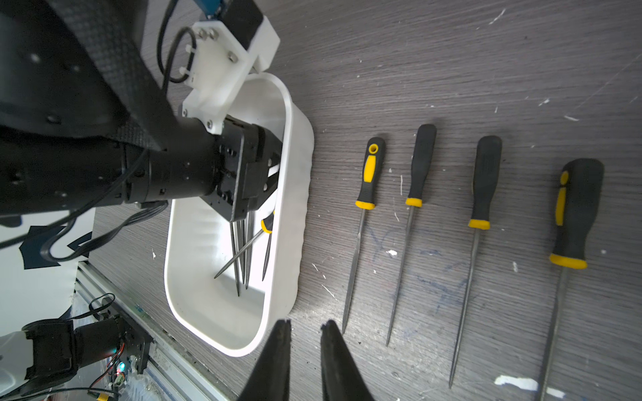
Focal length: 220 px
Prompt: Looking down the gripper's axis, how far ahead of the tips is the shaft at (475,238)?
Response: Moving straight along its axis, the tool tip reaches the level of the shaft at (475,238) after 75 mm.

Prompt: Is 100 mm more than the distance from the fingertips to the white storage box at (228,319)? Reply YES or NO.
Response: NO

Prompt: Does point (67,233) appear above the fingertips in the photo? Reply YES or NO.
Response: YES.

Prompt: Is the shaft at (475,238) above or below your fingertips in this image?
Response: The shaft at (475,238) appears above the fingertips in the image.

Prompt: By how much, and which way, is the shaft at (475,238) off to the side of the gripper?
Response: In the left-right direction, the shaft at (475,238) is displaced from the claw by 121 mm right.

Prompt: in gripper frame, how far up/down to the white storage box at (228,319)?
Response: The TCP, moving up or down in the end effector's frame to center on the white storage box at (228,319), needs to go 134 mm down.

